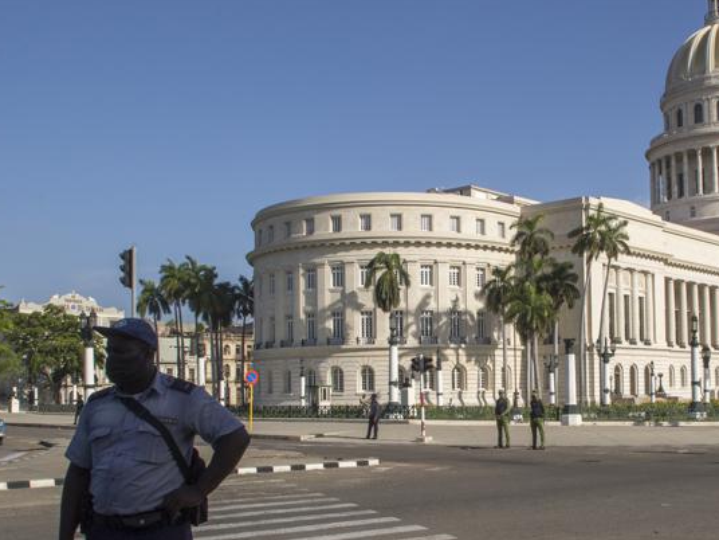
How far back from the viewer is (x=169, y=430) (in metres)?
5.16

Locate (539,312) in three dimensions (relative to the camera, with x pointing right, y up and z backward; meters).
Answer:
(11.44, -2.69, -69.86)

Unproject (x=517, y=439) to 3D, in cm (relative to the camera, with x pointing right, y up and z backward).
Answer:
(562, -607, -3932)

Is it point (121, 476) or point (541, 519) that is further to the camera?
point (541, 519)

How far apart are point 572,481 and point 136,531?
16098 millimetres

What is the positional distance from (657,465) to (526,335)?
4679cm

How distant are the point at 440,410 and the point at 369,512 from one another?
43581 mm

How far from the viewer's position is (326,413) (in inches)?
2421

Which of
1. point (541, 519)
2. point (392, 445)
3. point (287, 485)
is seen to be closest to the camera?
point (541, 519)

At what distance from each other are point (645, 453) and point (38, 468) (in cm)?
1652

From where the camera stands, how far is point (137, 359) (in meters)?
5.23

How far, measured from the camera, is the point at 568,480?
2049 centimetres

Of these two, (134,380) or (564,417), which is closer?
(134,380)

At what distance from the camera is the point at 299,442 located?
38.4 m

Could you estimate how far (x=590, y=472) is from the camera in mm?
22663

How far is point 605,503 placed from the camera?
16.2 meters

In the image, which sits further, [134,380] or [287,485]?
[287,485]

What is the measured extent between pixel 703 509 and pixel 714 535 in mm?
2783

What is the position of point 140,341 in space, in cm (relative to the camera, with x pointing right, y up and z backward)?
(-106, -35, -527)

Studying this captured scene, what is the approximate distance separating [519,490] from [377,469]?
578 cm

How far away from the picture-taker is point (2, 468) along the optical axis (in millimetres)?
23731

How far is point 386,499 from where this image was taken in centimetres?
1689

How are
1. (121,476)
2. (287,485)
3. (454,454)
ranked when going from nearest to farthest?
(121,476) < (287,485) < (454,454)
